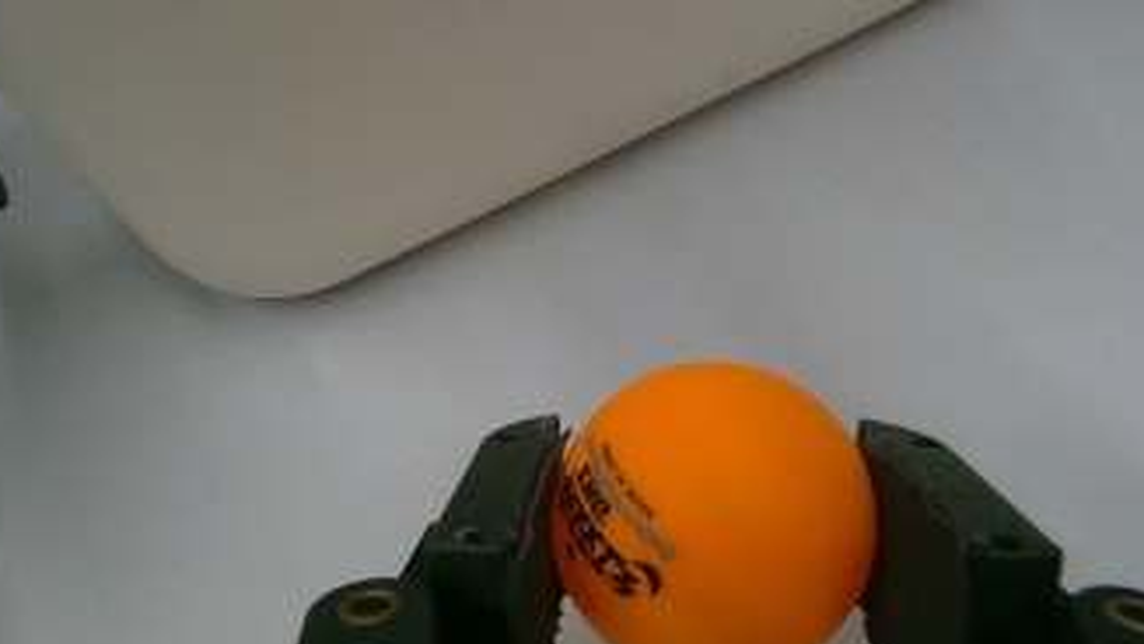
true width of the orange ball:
3.1 cm
